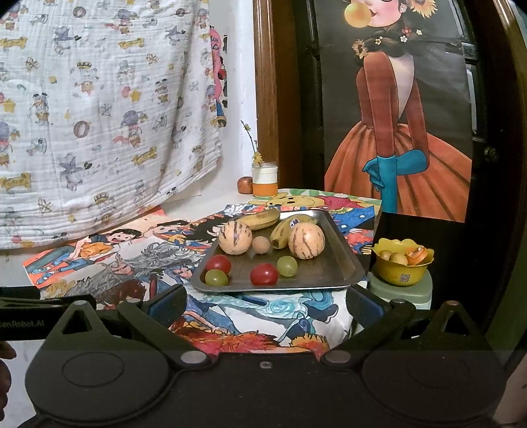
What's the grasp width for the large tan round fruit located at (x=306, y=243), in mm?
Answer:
51 millimeters
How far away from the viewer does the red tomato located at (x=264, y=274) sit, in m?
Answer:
0.265 meters
